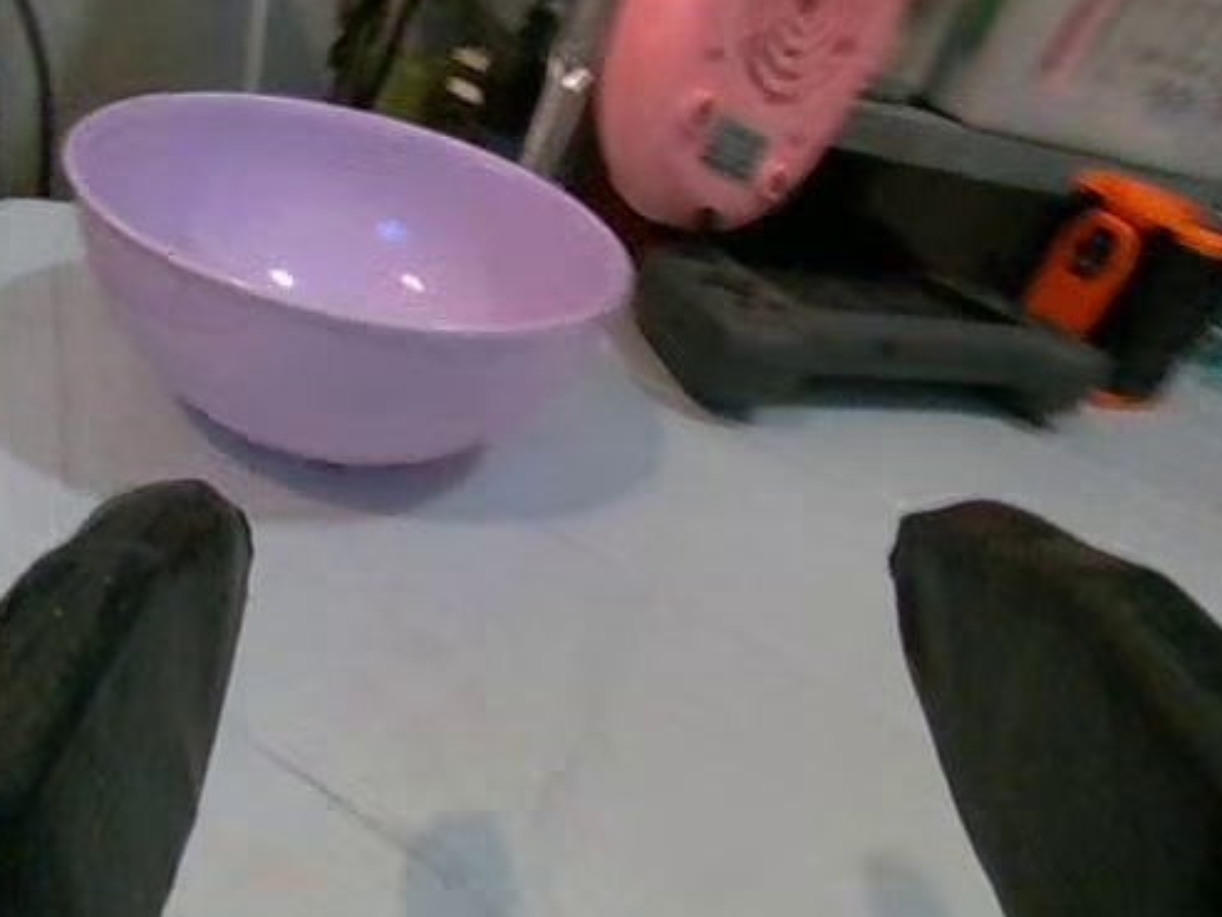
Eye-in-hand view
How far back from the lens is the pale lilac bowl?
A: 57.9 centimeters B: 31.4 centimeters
B

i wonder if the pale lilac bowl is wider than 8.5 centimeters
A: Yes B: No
A

